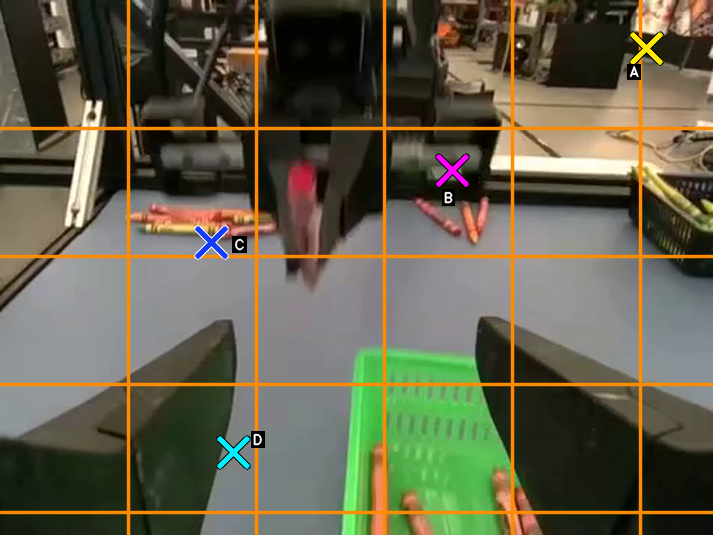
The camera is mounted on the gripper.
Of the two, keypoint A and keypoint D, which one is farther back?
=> Keypoint A.
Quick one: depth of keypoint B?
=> 26.6 centimetres.
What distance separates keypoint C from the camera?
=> 47.6 centimetres.
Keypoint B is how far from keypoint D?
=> 19.8 centimetres.
